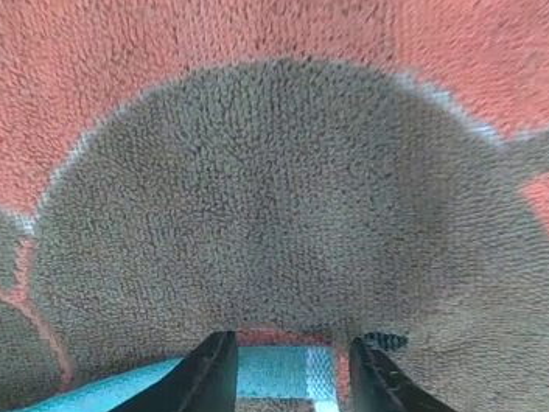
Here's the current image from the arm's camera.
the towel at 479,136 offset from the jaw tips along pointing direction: 0.031 m
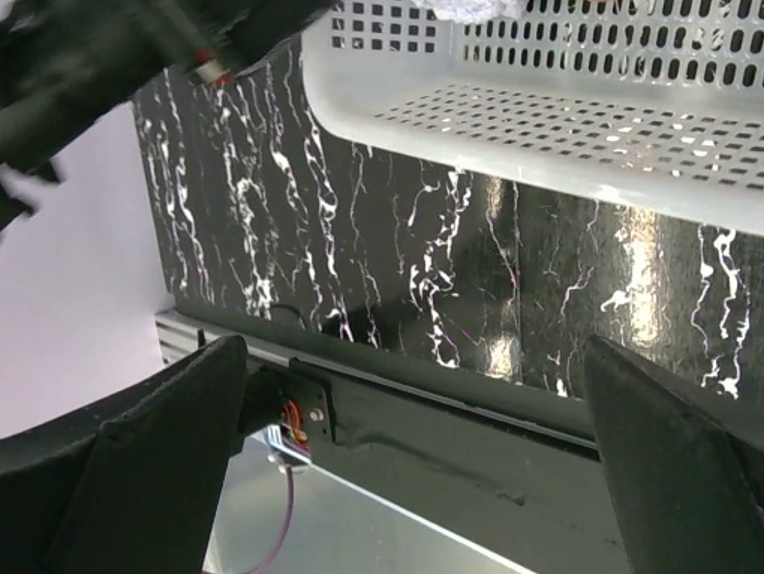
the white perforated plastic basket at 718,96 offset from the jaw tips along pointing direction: 0.188 m
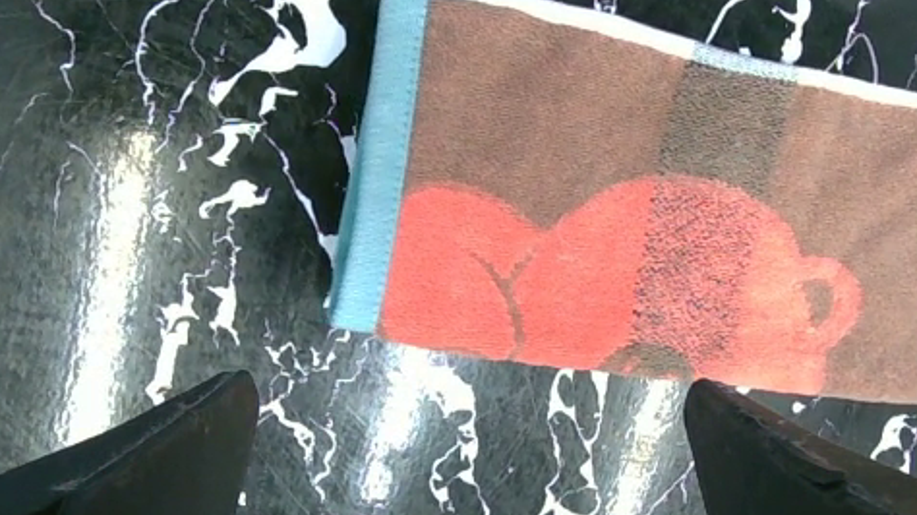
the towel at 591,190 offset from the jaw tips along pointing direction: 0.129 m
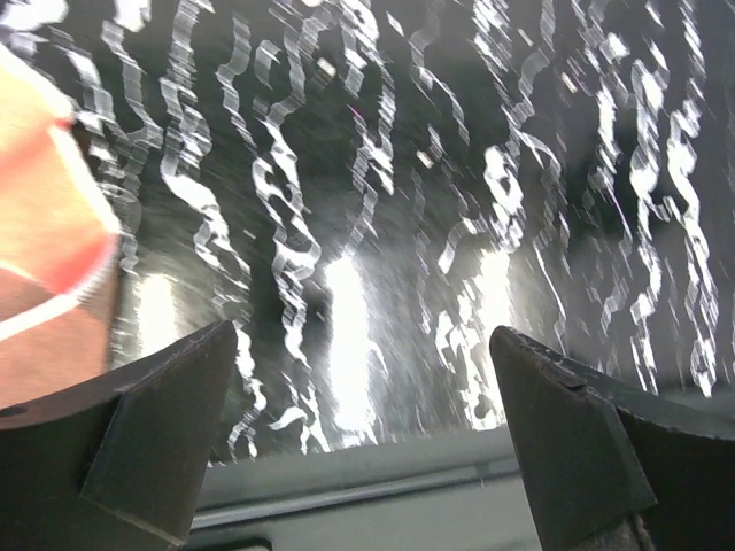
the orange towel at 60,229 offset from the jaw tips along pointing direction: 0.106 m
